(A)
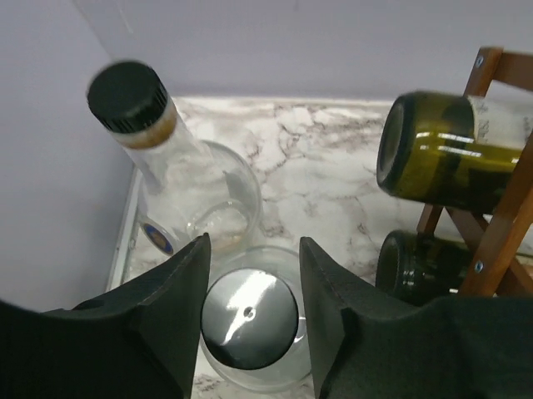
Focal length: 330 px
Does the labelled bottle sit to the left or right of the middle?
right
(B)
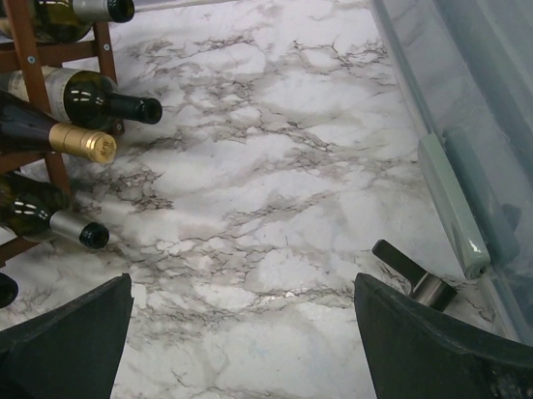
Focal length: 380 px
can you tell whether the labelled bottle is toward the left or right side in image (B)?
left
